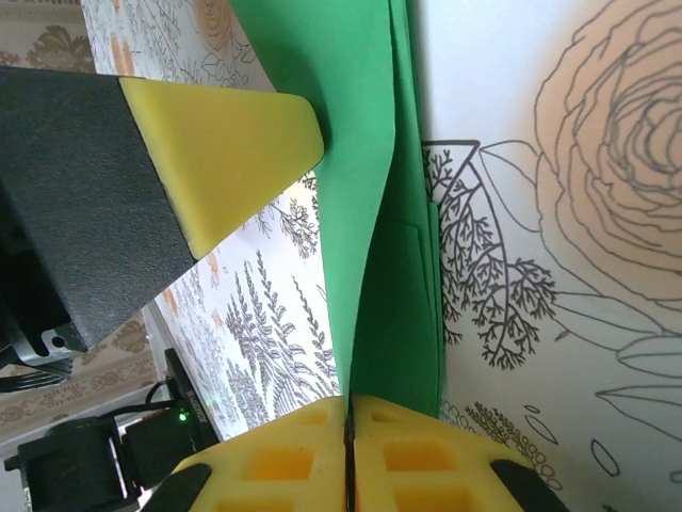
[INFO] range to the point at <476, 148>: 2.7 in
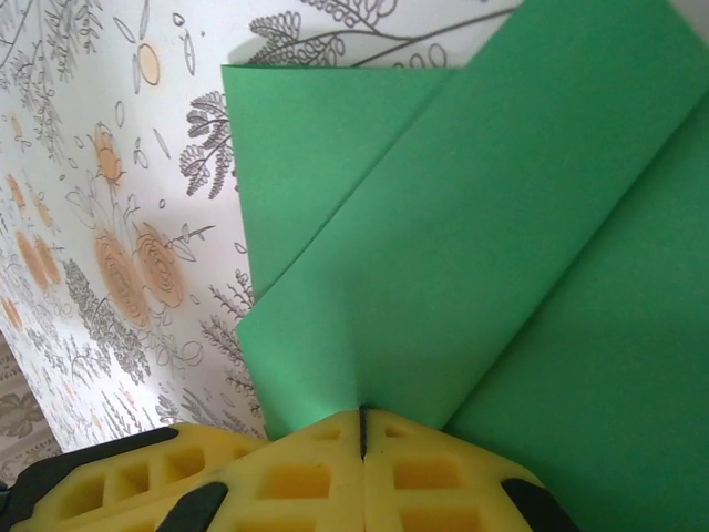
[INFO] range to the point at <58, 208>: 7.6 in
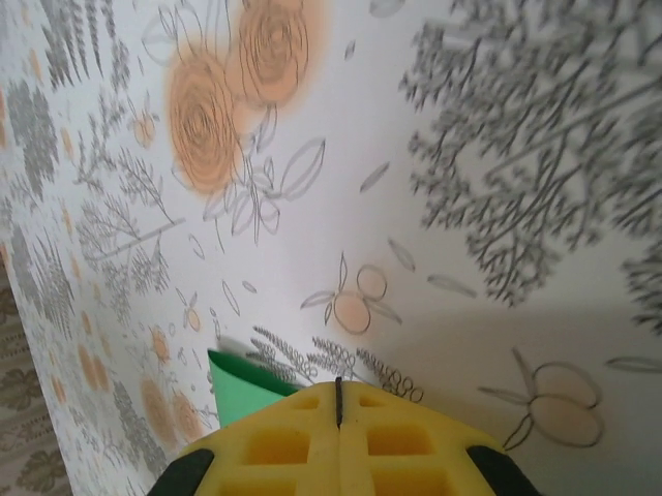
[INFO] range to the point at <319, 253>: 4.0 in
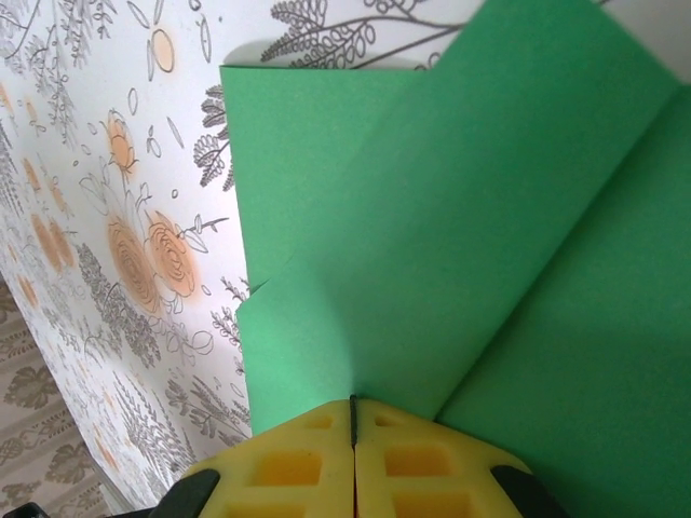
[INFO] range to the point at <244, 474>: 2.4 in
